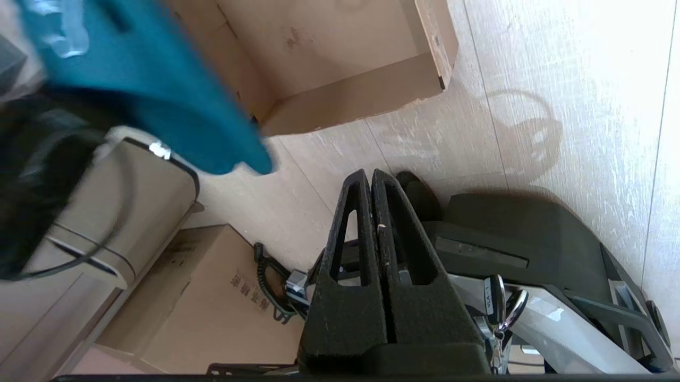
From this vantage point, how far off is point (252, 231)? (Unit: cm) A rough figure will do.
107
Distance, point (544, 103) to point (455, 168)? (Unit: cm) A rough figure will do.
18
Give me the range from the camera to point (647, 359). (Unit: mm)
489
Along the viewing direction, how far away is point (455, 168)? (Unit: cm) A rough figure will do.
62
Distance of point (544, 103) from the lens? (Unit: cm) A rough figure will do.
48
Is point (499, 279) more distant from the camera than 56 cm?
no
